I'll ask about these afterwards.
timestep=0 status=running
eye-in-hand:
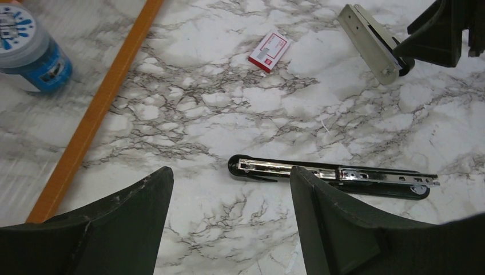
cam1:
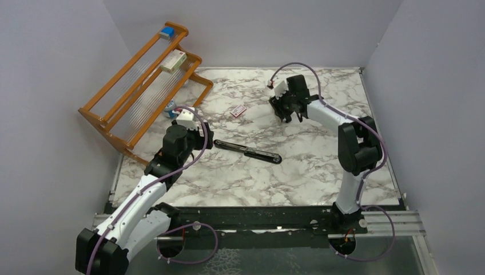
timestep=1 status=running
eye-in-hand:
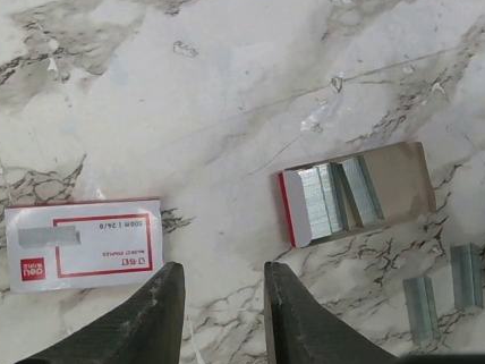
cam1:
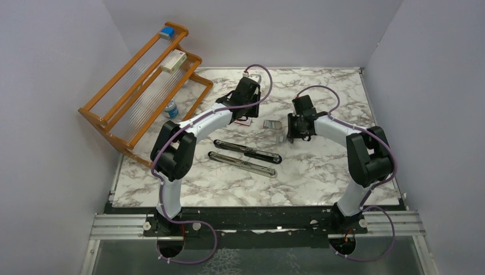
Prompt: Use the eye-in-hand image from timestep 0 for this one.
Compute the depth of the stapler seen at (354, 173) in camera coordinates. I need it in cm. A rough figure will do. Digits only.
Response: 32

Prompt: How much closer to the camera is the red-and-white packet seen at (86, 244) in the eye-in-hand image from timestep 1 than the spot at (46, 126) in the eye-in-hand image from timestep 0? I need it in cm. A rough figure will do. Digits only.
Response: 7

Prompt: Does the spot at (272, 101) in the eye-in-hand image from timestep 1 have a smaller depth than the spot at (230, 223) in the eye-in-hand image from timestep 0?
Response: Yes

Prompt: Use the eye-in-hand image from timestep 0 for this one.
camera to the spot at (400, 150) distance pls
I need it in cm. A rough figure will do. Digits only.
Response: 37

